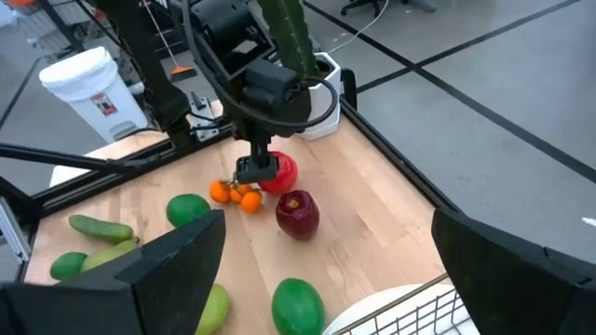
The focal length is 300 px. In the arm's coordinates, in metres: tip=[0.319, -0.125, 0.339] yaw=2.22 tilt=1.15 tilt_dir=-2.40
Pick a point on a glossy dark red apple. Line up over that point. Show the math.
Glossy dark red apple: pixel (296, 210)
Going straight down, the gripper lands: below the picture
Offset right in the picture ≈ -0.072 m
Offset up in the picture ≈ 0.211 m
Picture right, in the arm's axes = (cos(yaw), sin(yaw)) = (cos(2.22), sin(2.22)) = (-0.605, 0.797)
Picture up, in the arm's axes = (-sin(yaw), cos(yaw)) = (-0.797, -0.605)
Move = offset right × picture right + offset up × picture up = -0.072 × (-0.605, 0.797) + 0.211 × (-0.797, -0.605) = (-0.125, -0.185) m
Goal = tip + move = (0.319, -0.125) + (-0.125, -0.185) = (0.194, -0.310) m
Distance to move = √((-0.125)² + (-0.185)²) = 0.223 m
Lined up before the move (within 0.02 m)? 0.223 ≥ 0.02, so no
